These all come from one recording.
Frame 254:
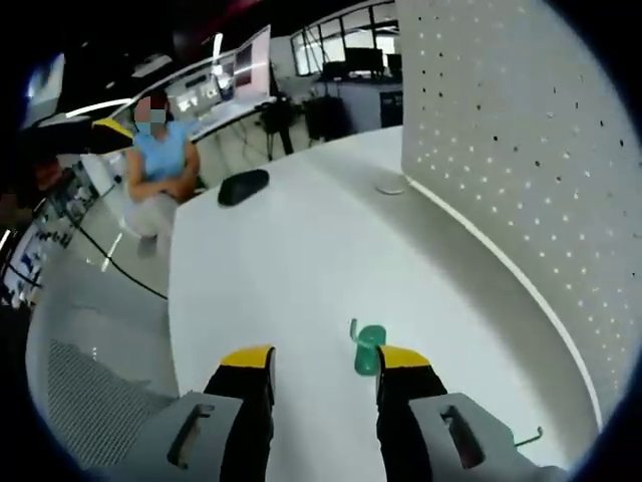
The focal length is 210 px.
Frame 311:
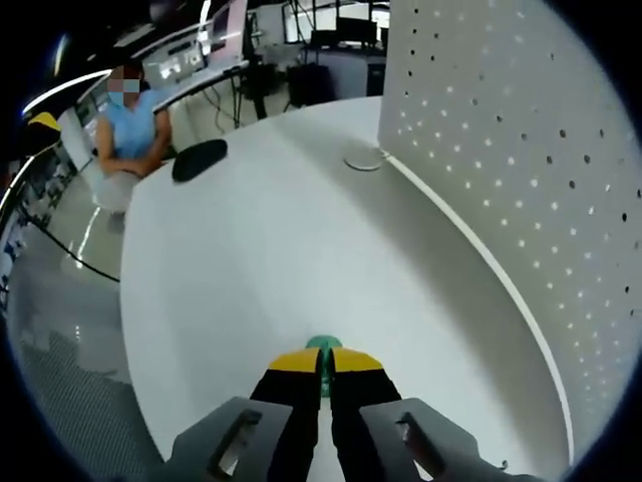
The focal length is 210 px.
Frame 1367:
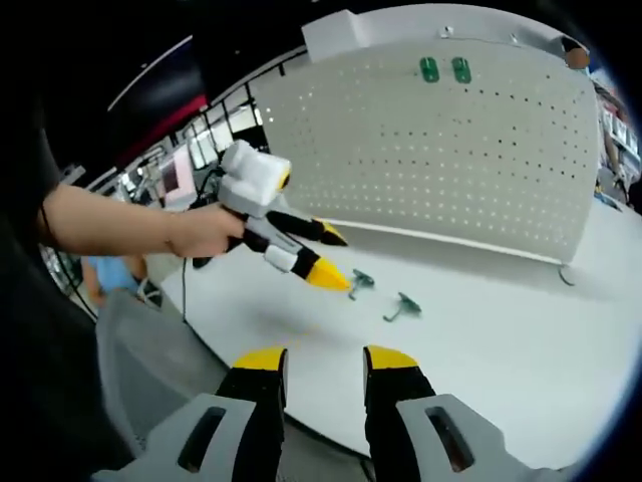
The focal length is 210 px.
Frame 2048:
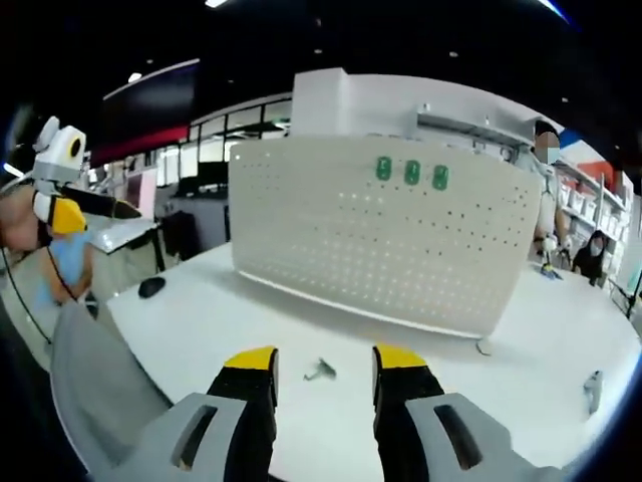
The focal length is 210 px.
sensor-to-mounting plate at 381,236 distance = 39.5 centimetres
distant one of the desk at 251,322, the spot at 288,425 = the desk at 251,322
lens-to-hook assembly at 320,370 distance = 31.3 centimetres
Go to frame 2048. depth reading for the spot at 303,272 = 49.8 centimetres
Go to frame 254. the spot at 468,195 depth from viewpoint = 21.2 centimetres
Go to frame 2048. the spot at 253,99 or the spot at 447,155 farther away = the spot at 253,99
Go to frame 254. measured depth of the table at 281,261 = 23.9 centimetres
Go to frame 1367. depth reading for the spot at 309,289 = 35.6 centimetres
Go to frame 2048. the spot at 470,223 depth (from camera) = 31.6 centimetres
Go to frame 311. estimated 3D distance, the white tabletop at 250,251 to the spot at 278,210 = 5.4 centimetres
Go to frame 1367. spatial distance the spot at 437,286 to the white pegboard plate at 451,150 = 21.9 centimetres
